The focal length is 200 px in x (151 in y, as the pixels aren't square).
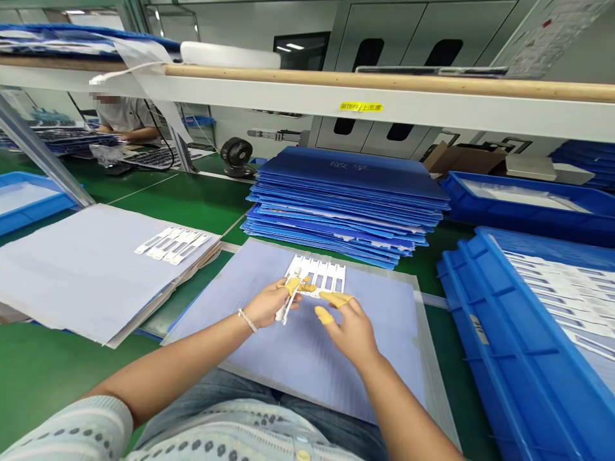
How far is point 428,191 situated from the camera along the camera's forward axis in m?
0.554

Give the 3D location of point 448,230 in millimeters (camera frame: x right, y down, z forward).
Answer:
(817, 0, 1352)

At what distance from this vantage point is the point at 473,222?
0.949 m

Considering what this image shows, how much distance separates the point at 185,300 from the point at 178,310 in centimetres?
3.1

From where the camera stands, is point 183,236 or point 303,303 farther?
point 183,236

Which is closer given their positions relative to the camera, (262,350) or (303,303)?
(262,350)

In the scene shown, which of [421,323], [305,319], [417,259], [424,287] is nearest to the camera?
[305,319]

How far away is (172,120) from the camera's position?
322 millimetres

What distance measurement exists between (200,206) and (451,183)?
1313mm

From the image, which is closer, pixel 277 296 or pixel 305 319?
pixel 277 296

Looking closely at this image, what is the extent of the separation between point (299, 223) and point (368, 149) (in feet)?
3.663

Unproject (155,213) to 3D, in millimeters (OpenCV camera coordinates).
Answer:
(-853, -125, 996)

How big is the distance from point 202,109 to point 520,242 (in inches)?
144.82

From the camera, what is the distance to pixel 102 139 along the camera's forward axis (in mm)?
974

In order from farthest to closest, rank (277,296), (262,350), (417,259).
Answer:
1. (417,259)
2. (262,350)
3. (277,296)

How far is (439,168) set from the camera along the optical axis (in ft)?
4.003

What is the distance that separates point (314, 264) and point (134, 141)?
1724mm

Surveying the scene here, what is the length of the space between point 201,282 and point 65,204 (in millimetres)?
683

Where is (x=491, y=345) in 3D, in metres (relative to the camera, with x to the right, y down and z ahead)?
(0.324, 0.276, 0.422)

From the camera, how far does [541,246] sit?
628 mm

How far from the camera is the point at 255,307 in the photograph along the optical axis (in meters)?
0.312

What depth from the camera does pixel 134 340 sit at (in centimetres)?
83.2

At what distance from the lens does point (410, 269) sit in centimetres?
145.6
